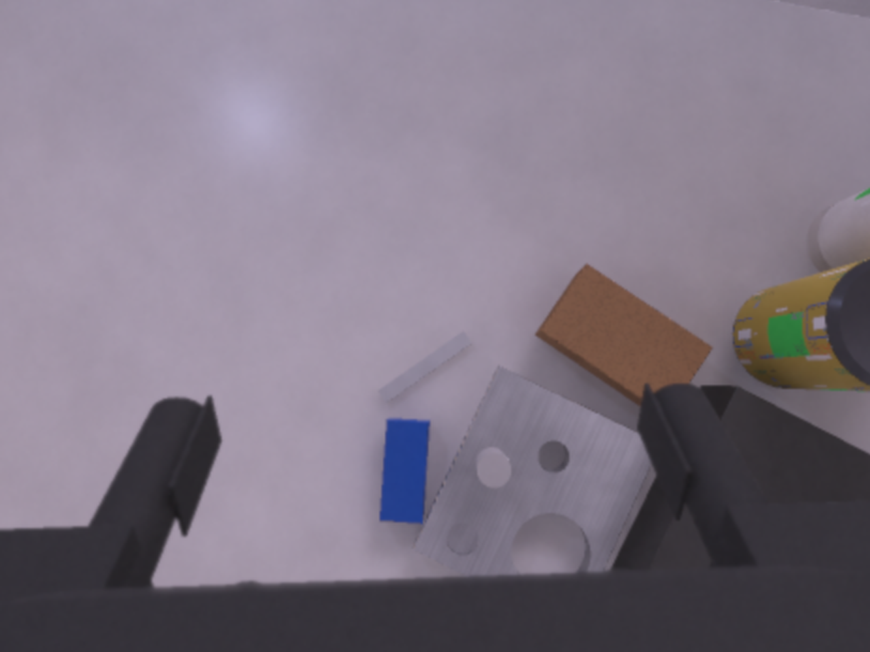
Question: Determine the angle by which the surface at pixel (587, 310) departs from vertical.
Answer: about 90 degrees

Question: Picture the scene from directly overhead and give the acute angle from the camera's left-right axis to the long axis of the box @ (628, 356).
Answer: about 35 degrees

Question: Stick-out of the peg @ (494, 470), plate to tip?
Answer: about 32mm

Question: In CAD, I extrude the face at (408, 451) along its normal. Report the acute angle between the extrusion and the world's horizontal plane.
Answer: about 90 degrees

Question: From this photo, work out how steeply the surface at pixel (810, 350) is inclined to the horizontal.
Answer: about 90 degrees

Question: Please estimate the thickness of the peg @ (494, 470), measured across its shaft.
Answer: about 20mm

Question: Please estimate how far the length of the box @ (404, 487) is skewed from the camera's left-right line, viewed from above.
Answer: about 86 degrees

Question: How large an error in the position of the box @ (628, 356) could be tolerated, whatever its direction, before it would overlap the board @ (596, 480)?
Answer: about 15mm

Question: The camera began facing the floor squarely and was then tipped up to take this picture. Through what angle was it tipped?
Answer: about 5 degrees

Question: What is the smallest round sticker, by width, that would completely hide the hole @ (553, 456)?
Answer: about 20mm

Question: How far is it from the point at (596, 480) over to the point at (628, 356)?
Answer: about 80mm

